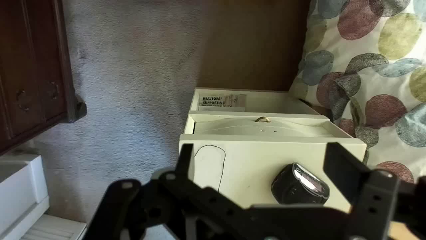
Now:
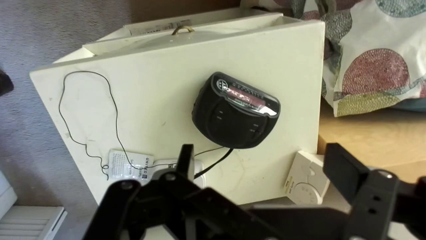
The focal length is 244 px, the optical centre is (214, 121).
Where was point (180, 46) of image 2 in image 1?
[276, 142]
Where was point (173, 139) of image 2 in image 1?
[250, 196]
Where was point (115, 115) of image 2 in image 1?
[221, 175]
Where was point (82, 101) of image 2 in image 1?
[203, 162]
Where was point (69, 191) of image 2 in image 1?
hidden
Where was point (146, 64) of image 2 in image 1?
[252, 148]
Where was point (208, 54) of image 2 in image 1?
[291, 150]
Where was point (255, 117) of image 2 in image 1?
[315, 196]
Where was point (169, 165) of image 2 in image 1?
hidden
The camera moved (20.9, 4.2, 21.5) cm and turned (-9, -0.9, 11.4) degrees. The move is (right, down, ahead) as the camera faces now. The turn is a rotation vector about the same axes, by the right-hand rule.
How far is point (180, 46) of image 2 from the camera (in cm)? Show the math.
Same point in image 1: (276, 142)
Lens distortion: small
With the camera's turn undone = (276, 142) rotated by (9, 0.9, -11.4) degrees = (279, 91)
Shift in x = 279 - 180 = 99 px
Pixels from centre = 279 - 214 = 65 px
Depth = (focal length * move right - pixels from centre * move ahead) / shift = (244 * 20.9 - 65 * 21.5) / 99 = (5099.6 - 1397.5) / 99 = 3702.1 / 99 = 37.4 cm
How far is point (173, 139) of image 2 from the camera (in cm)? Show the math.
Same point in image 1: (250, 196)
Lens distortion: small
With the camera's turn undone = (250, 196) rotated by (9, 0.9, -11.4) degrees = (263, 147)
Shift in x = 263 - 173 = 90 px
Pixels from centre = 263 - 214 = 49 px
Depth = (focal length * move right - pixels from centre * move ahead) / shift = (244 * 20.9 - 49 * 21.5) / 90 = (5099.6 - 1053.5) / 90 = 4046.1 / 90 = 45.0 cm
